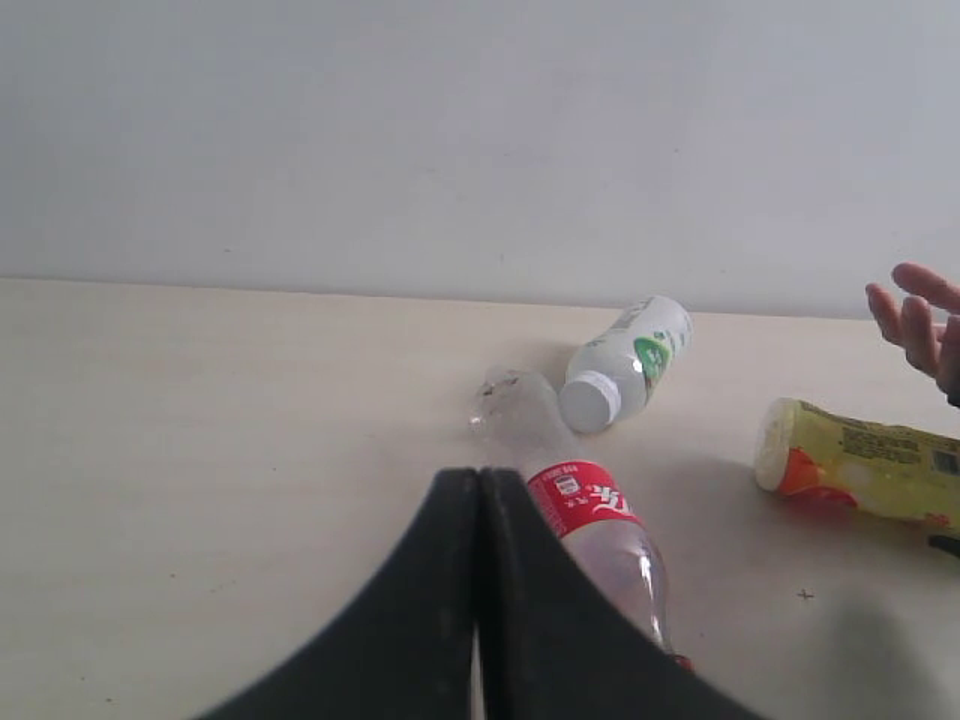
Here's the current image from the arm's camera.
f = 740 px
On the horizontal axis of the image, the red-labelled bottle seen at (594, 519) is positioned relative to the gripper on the right.
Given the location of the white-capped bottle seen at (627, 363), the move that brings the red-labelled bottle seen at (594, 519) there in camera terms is 5.1cm right, 6.8cm up and 17.1cm forward.
